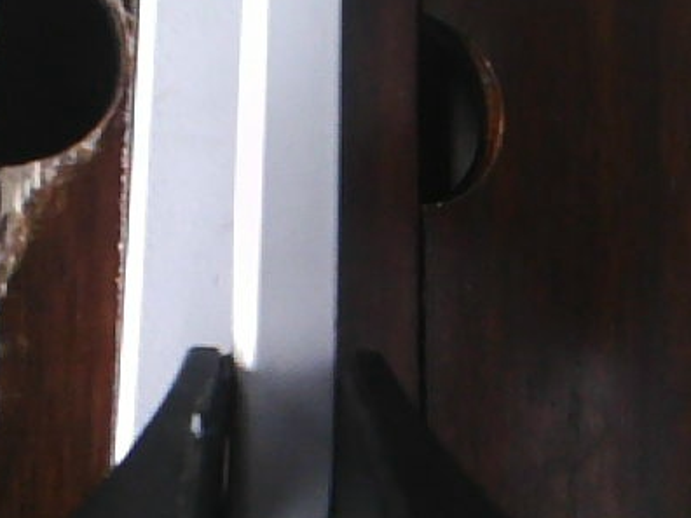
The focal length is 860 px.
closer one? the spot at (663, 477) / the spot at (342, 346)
spot at (342, 346)
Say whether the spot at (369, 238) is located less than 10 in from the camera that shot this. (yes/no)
Yes
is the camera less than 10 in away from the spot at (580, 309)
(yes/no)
Yes
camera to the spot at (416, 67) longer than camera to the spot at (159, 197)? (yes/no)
Yes
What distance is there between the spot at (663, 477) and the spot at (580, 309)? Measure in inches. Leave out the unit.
1.5
